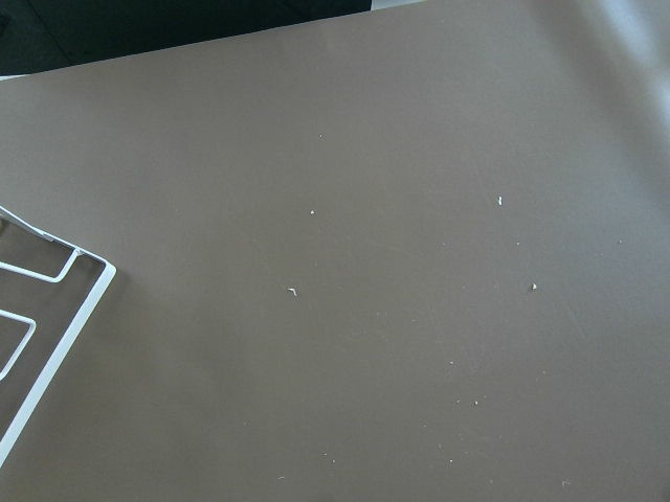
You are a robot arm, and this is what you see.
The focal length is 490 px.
- Tell me the distance from the viewpoint to the surface at [121, 188]. I need it in centimetres. Round it. Reply in plain English.
- Around 38 centimetres.
- The surface at [610, 245] — depth? I need it in centimetres. Round it. Reply in plain English.
- I'd say 37 centimetres.
- Compare the depth of the surface at [200, 398] and the surface at [151, 50]. Which is farther? Reply in plain English.
- Farther: the surface at [151, 50]
- Find the depth of the surface at [39, 403]. I need it in centimetres. Round it. Reply in plain English.
- About 33 centimetres.
- Give the depth of the surface at [222, 393] relative to the camera. I need it in centimetres. Round it. Reply in plain English.
- It's 33 centimetres away.
- For this image, determine the depth of the surface at [210, 457]. I need it in centimetres. Round it. Reply in plain English.
- Roughly 32 centimetres.
